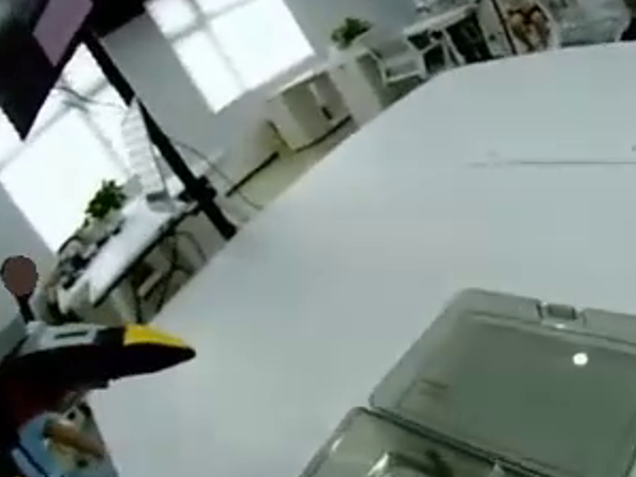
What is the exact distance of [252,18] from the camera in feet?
17.128

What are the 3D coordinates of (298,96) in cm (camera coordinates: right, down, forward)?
(-26.5, -157.5, 485.8)

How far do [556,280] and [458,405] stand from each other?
14.5 cm

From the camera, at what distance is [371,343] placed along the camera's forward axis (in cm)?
37.4

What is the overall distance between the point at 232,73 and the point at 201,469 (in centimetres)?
536.6

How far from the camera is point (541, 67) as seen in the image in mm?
844

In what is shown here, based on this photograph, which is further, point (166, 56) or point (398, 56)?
point (166, 56)

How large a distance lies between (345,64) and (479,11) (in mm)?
1326

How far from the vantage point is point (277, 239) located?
724 mm

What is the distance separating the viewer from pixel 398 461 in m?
0.256

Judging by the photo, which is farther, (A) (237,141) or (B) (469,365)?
(A) (237,141)

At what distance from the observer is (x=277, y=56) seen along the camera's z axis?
17.629 ft

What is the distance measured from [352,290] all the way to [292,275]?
0.436 feet

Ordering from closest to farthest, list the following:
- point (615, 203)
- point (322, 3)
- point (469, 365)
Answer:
point (469, 365)
point (615, 203)
point (322, 3)

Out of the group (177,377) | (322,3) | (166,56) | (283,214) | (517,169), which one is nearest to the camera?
(517,169)

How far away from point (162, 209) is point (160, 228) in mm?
115

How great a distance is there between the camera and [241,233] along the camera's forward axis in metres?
0.880

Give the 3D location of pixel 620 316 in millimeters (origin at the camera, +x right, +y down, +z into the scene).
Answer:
(173, 38, 215)

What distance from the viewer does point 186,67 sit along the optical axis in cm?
492.7

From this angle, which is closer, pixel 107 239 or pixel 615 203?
pixel 615 203

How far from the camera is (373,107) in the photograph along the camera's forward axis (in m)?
3.906

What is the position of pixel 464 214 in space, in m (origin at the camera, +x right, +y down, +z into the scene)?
(0.156, -0.030, 0.471)

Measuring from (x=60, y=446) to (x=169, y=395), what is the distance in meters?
0.968
